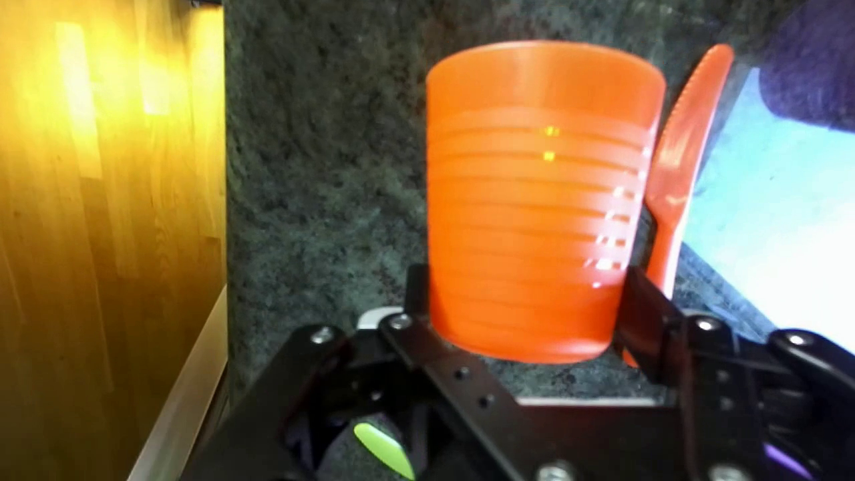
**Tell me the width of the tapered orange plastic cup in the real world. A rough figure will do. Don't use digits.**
sixty-three millimetres

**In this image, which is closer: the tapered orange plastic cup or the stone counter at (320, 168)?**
the tapered orange plastic cup

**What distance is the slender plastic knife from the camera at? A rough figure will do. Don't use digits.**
two hundred twenty-two millimetres

